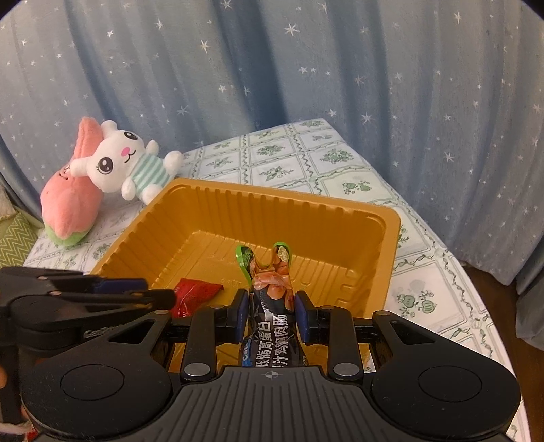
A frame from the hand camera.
deeper object, the blue star-print curtain at (x=305, y=68) vs the green-edged dark sausage snack packet at (x=270, y=292): The blue star-print curtain.
dist the green-edged dark sausage snack packet at (x=270, y=292) to the blue star-print curtain at (x=305, y=68): 21 inches.
the point at (x=157, y=220) compared to the point at (x=116, y=247), nearer: The point at (x=116, y=247).
viewer distance to the point at (x=279, y=91): 21 inches.
